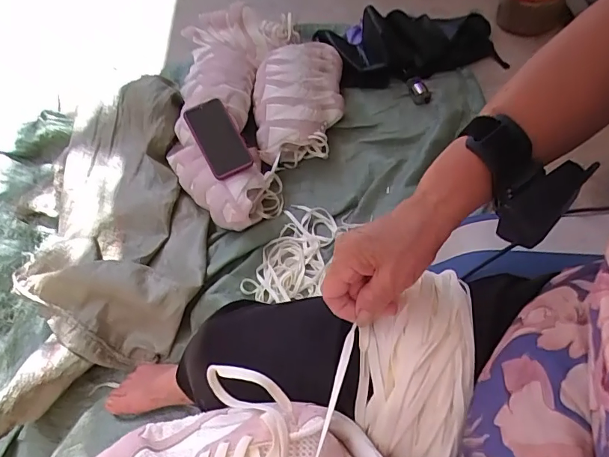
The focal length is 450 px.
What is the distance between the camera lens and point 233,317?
1.425 ft

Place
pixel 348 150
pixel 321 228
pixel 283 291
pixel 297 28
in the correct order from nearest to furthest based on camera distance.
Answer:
pixel 283 291
pixel 321 228
pixel 348 150
pixel 297 28

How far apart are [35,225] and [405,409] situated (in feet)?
3.071

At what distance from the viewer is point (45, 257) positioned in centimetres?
79.1

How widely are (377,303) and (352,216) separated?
1.843 ft

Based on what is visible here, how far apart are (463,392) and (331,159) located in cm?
72.0

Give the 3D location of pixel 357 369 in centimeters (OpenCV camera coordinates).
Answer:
(4.3, 11.5, 36.4)

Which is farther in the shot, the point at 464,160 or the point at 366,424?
the point at 366,424

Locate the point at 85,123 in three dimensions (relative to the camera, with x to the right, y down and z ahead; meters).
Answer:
(-0.496, -0.238, 1.017)

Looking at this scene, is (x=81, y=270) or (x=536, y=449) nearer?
(x=536, y=449)

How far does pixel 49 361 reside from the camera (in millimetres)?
721

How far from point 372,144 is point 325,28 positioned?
39.1cm

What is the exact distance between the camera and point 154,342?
2.555 ft

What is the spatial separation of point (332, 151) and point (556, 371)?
0.771m

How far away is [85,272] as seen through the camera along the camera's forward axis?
2.448ft

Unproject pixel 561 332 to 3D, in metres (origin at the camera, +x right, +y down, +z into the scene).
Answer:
(0.170, 0.068, 0.296)

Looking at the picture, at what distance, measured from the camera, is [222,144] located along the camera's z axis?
0.951 metres

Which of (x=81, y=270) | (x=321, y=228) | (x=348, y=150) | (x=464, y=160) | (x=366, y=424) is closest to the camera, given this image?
(x=464, y=160)

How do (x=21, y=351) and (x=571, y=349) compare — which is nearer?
(x=571, y=349)

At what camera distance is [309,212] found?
0.922m

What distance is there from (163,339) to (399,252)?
1.903 feet

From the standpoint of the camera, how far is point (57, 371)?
0.719 m

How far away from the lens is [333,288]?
348mm
